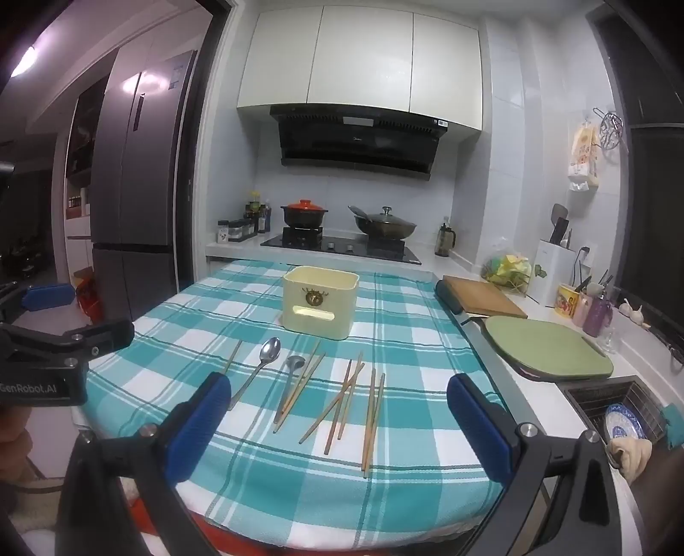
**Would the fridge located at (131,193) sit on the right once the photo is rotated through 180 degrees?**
yes

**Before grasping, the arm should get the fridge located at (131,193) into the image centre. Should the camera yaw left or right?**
left

